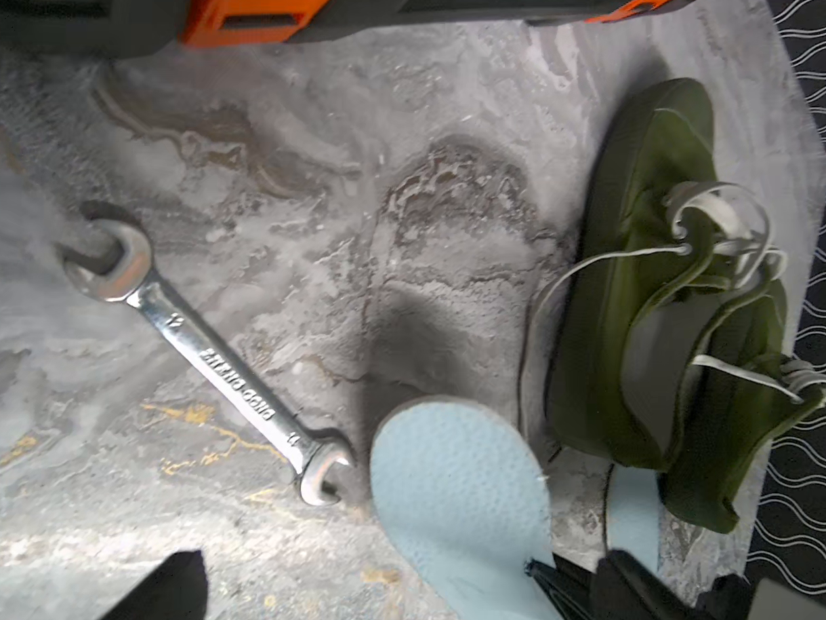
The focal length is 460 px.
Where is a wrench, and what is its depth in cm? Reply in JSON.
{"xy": [211, 361], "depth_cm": 17.9}
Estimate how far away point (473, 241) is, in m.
0.261
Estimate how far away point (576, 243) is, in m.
0.321
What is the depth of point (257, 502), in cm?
20.3
